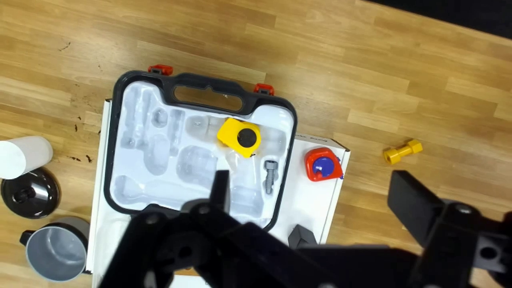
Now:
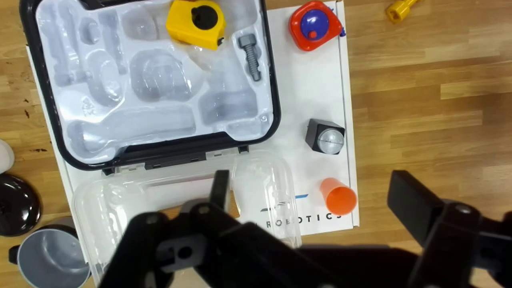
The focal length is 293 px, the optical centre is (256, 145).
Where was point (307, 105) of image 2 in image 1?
[298, 213]
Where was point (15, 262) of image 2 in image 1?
[24, 244]
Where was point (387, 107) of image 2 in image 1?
[360, 220]
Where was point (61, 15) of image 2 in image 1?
[142, 98]
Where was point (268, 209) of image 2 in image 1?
hidden
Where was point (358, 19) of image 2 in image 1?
[360, 149]
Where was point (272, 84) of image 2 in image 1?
[278, 198]
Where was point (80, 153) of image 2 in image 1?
[118, 196]
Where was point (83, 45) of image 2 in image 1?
[151, 125]
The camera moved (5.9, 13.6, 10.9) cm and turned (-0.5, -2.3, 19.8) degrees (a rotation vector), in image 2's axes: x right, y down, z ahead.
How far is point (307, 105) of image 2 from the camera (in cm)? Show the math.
Match in image 1: (298, 213)
Lens distortion: small
Corrected for the turn = (298, 213) rotated by (0.5, 2.3, -19.8) degrees = (330, 191)
Disparity in y = 191 - 105 = 86 px
Pixels from centre = 191 - 145 = 46 px
Depth = (focal length · move down - pixels from centre · move ahead) / disparity = (293 · 13.6 - 46 · 10.9) / 86 = (3984.8 - 501.4) / 86 = 3483.4 / 86 = 40.5 cm
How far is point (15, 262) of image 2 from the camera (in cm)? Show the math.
Match in image 1: (24, 244)
Lens distortion: small
Corrected for the turn = (24, 244) rotated by (0.5, 2.3, -19.8) degrees = (88, 307)
Disparity in x = 88 - 15 = 73 px
Pixels from centre = 88 - 256 = -168 px
Depth = (focal length · move right - pixels from centre · move ahead) / disparity = (293 · 5.9 - (-168) · 10.9) / 73 = (1728.7 - (-1831.2)) / 73 = 3559.9 / 73 = 48.8 cm
